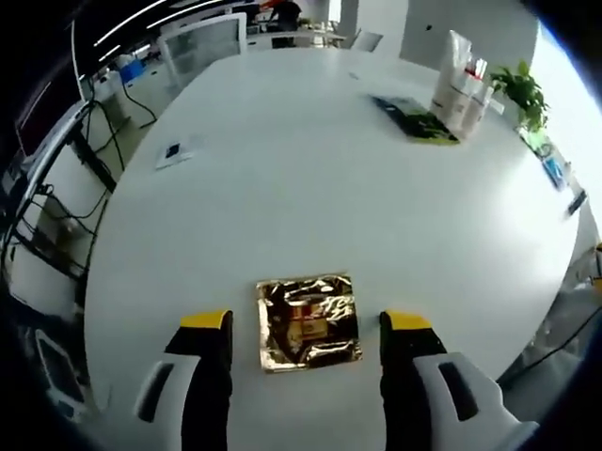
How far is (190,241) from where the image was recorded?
0.146 meters

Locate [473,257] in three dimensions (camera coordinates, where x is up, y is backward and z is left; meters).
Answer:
(-0.031, -0.135, -0.157)

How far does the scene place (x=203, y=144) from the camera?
8.48 inches

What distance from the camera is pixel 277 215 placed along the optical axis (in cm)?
15.8

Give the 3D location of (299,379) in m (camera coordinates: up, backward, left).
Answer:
(-0.096, -0.097, 0.003)

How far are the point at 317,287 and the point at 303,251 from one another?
29 mm

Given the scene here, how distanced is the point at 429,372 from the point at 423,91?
22.88 inches

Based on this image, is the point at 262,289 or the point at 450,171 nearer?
the point at 262,289

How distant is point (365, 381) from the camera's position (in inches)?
3.70

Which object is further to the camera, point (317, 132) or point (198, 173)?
point (317, 132)

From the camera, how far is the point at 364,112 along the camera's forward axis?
255mm

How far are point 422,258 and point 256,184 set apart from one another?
0.513 ft

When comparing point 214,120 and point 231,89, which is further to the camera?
point 231,89

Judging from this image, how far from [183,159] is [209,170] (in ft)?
0.175

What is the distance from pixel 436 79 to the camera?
525 mm

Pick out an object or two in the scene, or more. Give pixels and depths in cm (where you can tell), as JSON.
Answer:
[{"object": "dark green mat", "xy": [414, 119], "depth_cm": 24.6}, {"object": "white table", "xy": [309, 207], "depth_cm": 16.2}, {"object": "potted plant", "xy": [522, 94]}, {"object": "gold foil packet", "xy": [308, 321], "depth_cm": 11.4}, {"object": "small card", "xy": [179, 151], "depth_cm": 21.2}]

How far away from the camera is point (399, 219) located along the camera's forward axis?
6.14 inches

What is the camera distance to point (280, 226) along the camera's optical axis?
0.153 meters
